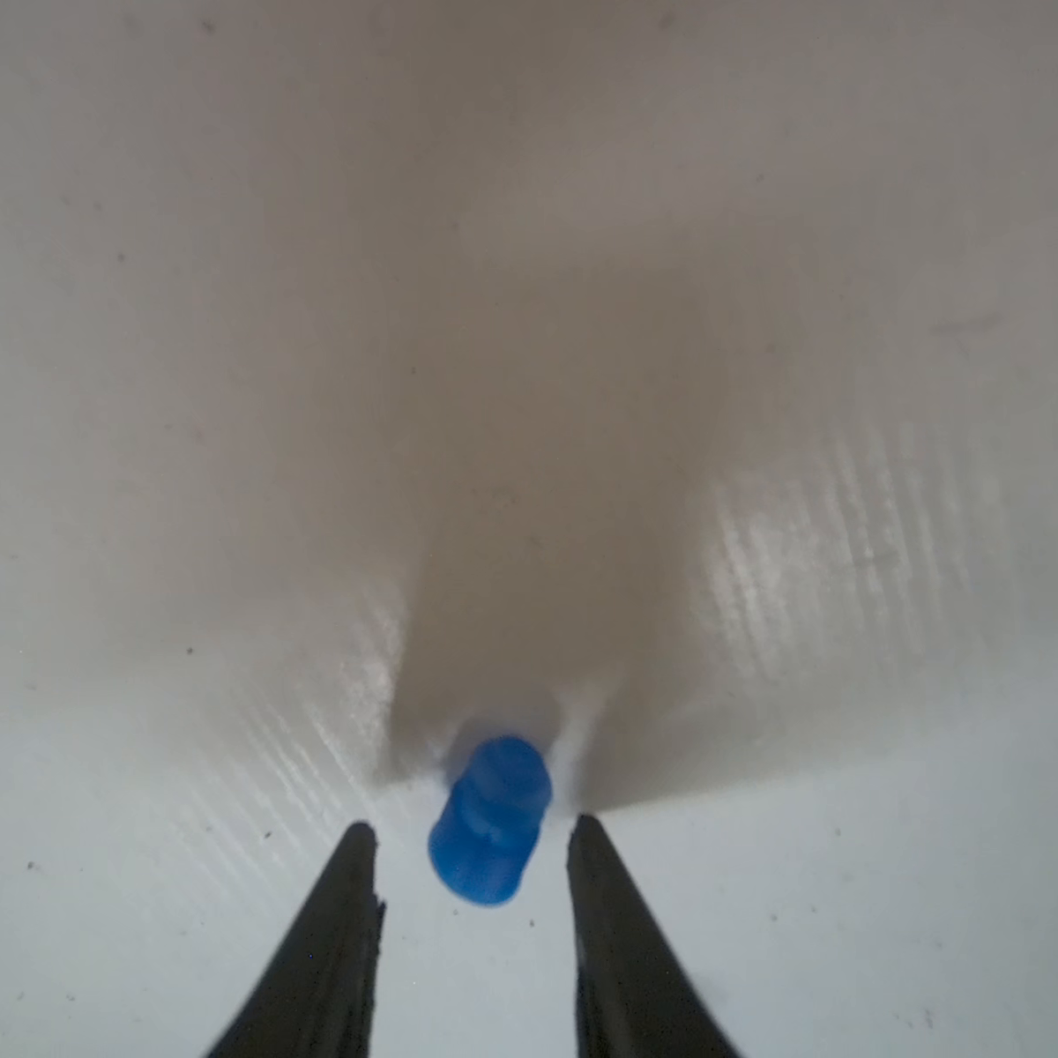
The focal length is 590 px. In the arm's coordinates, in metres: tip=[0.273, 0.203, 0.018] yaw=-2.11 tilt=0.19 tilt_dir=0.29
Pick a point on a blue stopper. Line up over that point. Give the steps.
Blue stopper: pixel (495, 804)
Going straight down, the gripper lands at: (463, 856)
Offset right in the picture ≈ 0.005 m
Offset up in the picture ≈ 0.010 m
Picture right, in the arm's axes = (cos(yaw), sin(yaw)) = (cos(-2.11), sin(-2.11)) = (-0.513, -0.858)
Picture up, in the arm's axes = (-sin(yaw), cos(yaw)) = (0.858, -0.513)
Move = offset right * picture right + offset up * picture up = 0.005 * (-0.513, -0.858) + 0.010 * (0.858, -0.513) = (0.006, -0.009) m
Target = tip + move = (0.273, 0.203) + (0.006, -0.009) = (0.279, 0.194) m
Length of the move = sqrt(0.006^2 + (-0.009)^2) = 0.011 m
Lined up already (within 0.02 m)? 0.011 < 0.02, so yes
